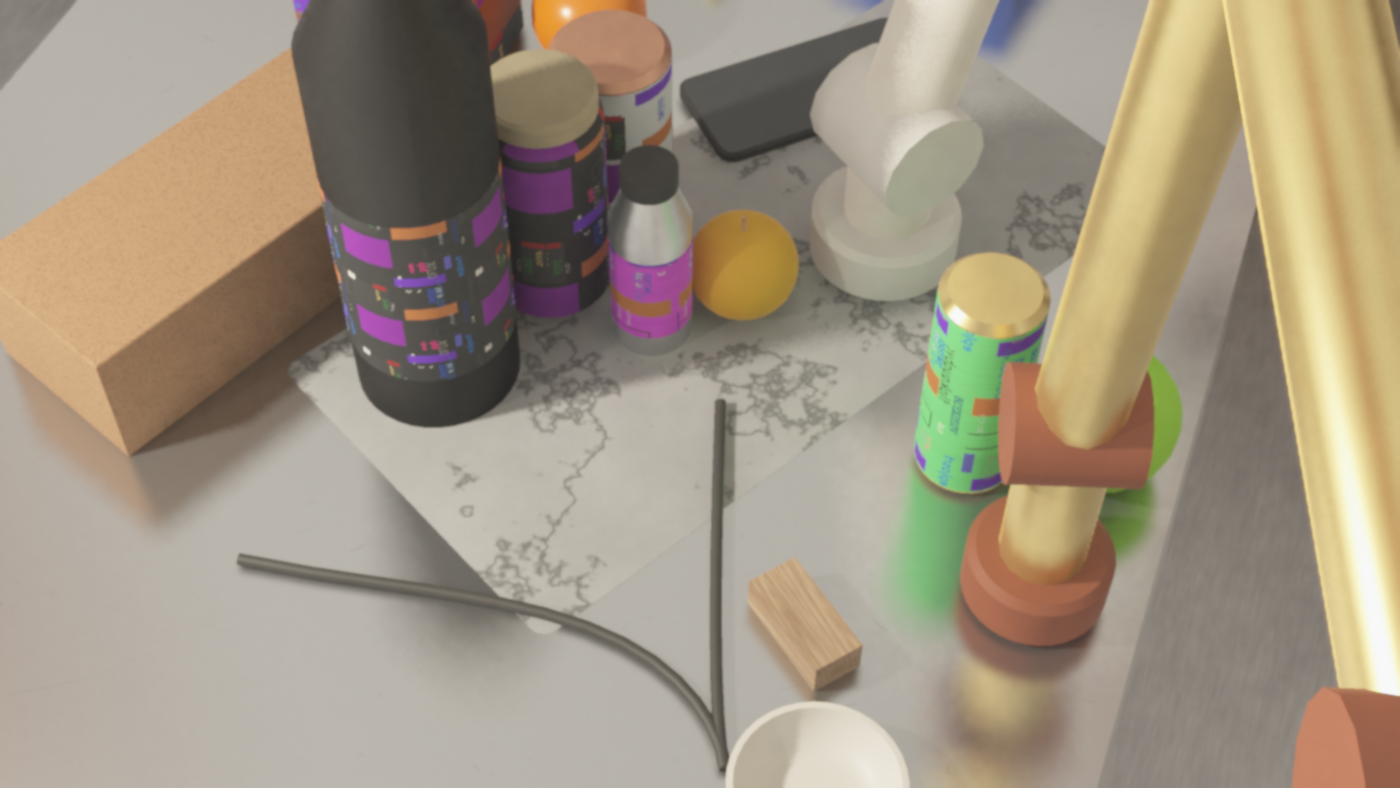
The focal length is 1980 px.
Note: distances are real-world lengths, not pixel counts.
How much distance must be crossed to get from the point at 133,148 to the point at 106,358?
9.31 inches

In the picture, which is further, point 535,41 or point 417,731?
point 535,41

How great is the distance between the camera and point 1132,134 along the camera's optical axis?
0.683 metres

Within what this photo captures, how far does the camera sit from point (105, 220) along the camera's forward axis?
1038 millimetres

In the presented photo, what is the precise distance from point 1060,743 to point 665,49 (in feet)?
1.354

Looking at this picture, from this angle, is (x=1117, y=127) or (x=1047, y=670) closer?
(x=1117, y=127)

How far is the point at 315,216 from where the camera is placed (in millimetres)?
1047

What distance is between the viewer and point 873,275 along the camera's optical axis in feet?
3.559

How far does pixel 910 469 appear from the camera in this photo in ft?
3.394

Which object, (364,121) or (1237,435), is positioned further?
(1237,435)

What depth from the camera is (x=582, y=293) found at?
108.1cm

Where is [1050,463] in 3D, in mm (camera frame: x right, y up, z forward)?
(153, -30, 864)

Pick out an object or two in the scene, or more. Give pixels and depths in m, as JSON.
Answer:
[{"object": "can", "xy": [972, 365], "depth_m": 0.940}]

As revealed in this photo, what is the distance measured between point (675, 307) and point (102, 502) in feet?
1.027

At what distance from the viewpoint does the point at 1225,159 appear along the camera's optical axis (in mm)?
690

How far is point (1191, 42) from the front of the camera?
0.630 metres

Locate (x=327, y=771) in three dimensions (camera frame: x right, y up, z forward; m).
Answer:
(-0.174, -0.176, 0.925)

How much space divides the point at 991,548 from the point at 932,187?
0.204 metres
